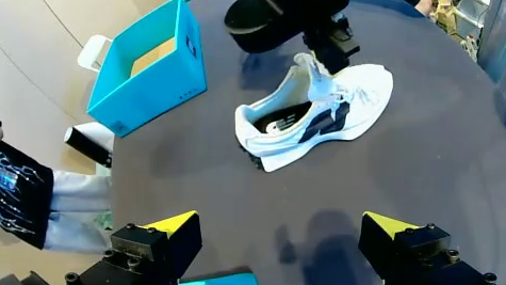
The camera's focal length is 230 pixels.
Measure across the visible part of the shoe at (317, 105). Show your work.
Physical size ≈ 24.1 cm
Endpoints: (256, 161), (362, 65)
Size in pixels = √((362 − 256)² + (161 − 65)²) = 143 px
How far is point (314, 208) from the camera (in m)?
0.335
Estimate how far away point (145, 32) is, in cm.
64.2
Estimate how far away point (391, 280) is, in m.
0.066
